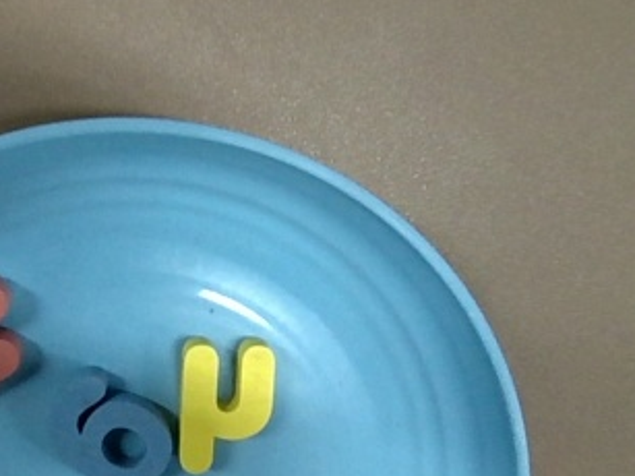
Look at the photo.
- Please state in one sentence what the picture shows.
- The picture shows part of a light blue dish holding colourful character-shaped pieces on a brownish-grey surface.
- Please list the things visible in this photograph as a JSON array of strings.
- ["light blue dish", "yellow character-shaped piece", "dark blue character-shaped piece", "partly visible reddish piece", "brownish-grey surface"]
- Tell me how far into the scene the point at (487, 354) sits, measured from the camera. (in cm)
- 19.6 cm
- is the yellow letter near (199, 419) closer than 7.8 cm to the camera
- No
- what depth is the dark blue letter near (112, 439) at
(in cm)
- 19.4 cm
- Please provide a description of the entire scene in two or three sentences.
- A round, light blue dish rests on a plain brownish-grey surface, with part of the dish extending beyond the frame. Inside it are a yellow character-shaped piece, a darker blue character-shaped piece with a round loop, and a reddish piece that is only partly visible at the left edge.
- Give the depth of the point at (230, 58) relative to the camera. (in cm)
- 19.7 cm
